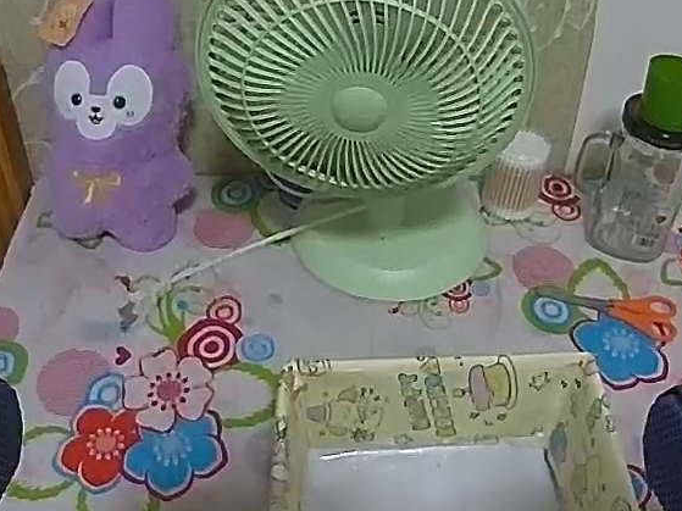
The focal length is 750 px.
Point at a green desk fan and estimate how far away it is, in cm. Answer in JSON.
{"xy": [369, 105], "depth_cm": 45.2}
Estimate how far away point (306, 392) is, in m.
0.448
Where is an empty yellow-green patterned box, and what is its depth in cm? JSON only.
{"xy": [448, 488], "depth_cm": 46.0}
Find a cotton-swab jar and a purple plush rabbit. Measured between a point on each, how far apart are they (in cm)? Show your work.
Cotton-swab jar: at (521, 177), depth ≈ 66.9 cm
Purple plush rabbit: at (111, 121), depth ≈ 60.4 cm
Offset across the image ≈ 35.9 cm
Depth offset = 66.9 − 60.4 = 6.5 cm
Total distance = √(offset across the image² + depth offset²) = √(35.9² + 6.5²) = 36.5 cm
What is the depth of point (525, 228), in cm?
68.7
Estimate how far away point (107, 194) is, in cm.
62.1
